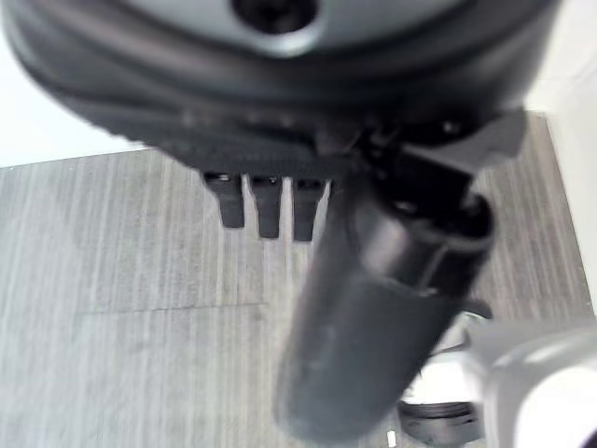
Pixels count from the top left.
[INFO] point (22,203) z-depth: 28.1 inches
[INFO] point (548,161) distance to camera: 23.8 inches
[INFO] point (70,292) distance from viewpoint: 25.3 inches
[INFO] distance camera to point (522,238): 22.4 inches
